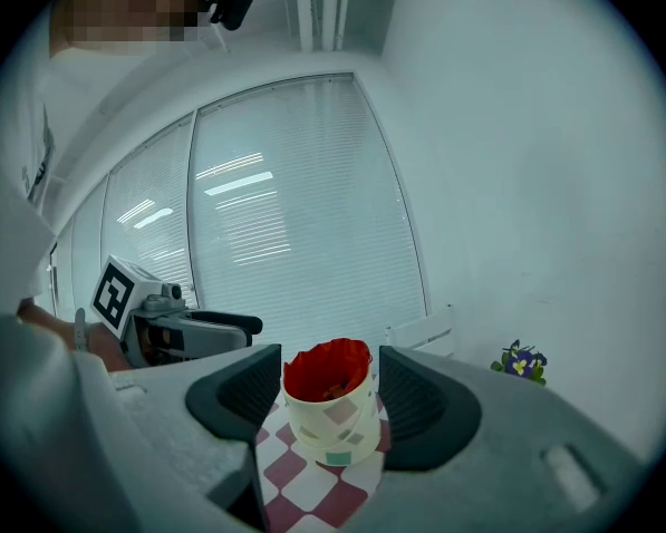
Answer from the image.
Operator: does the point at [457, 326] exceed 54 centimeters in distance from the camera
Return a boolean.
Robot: true
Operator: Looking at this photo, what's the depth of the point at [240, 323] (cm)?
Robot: 20.9
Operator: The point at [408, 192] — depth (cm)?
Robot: 72.7
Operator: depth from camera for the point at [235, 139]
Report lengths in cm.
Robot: 72.5
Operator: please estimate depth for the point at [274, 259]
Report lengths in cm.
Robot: 73.0
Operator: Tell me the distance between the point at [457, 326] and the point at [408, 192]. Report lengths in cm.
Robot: 69.7
